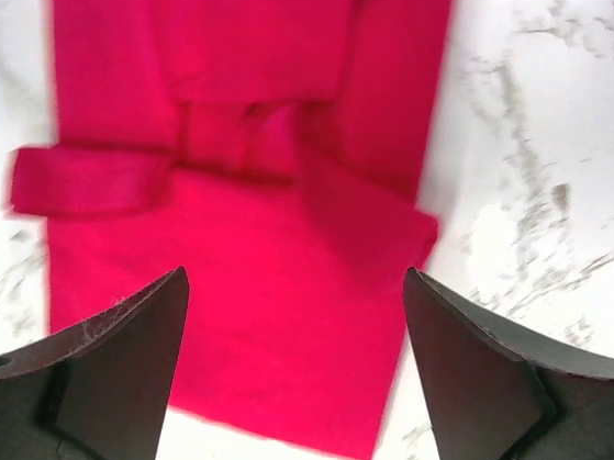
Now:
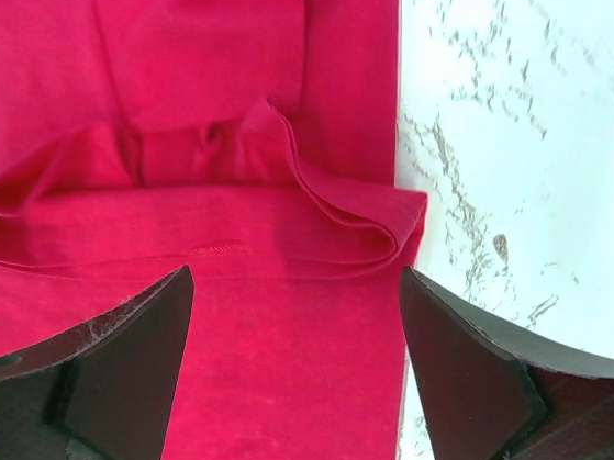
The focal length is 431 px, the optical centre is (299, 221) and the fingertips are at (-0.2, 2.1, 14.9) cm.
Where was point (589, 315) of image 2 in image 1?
out of view
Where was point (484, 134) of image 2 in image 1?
[557, 74]
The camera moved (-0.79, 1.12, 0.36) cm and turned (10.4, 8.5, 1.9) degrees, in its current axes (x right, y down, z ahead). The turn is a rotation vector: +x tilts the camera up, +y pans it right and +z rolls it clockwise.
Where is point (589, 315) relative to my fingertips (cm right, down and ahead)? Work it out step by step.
Match in image 1: out of view, so can't triangulate
Depth ≈ 22.3 cm
Right of the camera ≈ 15.2 cm
Down from the camera ≈ 4.9 cm
Offset = (right, down, depth) - fingertips = (15.2, 4.9, 22.3) - (-0.2, 2.1, 14.9) = (15.4, 2.8, 7.4) cm
Between the fingers? no
